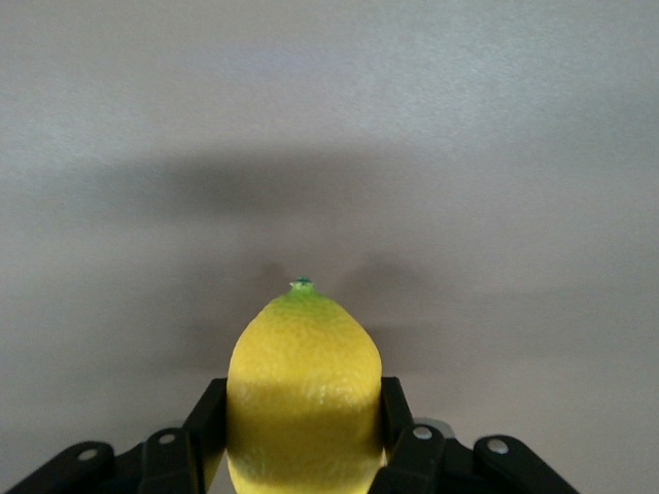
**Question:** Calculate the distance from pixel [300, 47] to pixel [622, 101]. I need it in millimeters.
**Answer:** 132mm.

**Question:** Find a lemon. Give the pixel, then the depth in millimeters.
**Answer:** [304, 382], 125mm

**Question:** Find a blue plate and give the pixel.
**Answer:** Can't see any blue plate.

